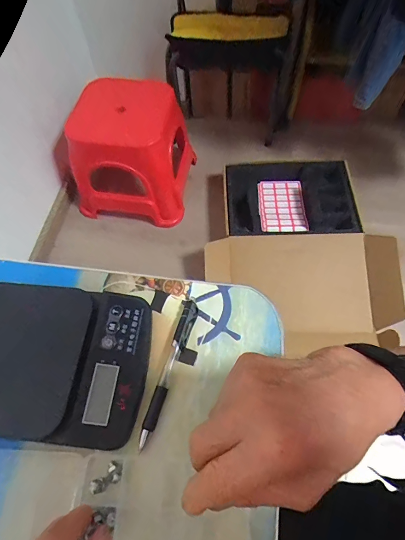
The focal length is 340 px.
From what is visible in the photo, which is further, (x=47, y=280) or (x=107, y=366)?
(x=47, y=280)

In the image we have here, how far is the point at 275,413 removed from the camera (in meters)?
0.184

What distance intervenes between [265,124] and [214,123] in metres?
0.194

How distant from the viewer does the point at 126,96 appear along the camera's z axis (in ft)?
2.853

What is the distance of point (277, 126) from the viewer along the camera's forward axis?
4.240 feet

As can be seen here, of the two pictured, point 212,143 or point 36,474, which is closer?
point 36,474

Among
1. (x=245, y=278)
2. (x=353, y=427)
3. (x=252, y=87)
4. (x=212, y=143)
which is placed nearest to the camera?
(x=353, y=427)

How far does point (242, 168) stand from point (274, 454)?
0.916 metres

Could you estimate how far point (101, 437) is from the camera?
0.279 meters

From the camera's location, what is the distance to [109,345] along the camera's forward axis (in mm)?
311

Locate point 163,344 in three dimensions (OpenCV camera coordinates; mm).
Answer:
(-36, 70, 322)

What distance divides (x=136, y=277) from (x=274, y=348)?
157mm

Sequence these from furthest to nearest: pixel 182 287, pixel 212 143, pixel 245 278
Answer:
pixel 212 143, pixel 245 278, pixel 182 287

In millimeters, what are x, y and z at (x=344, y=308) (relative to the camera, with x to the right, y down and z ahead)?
(357, 98, 862)

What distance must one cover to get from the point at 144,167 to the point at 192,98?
48.6cm

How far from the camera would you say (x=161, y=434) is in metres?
0.289

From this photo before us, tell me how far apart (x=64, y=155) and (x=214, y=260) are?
0.532 metres

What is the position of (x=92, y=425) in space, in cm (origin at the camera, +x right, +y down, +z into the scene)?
(-9.0, 12.7, 28.1)

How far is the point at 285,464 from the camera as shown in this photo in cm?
17.1

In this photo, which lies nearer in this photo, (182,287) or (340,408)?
(340,408)

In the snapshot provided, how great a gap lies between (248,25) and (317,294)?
82.7cm

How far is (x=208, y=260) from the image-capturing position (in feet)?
2.776

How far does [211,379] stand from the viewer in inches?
12.28
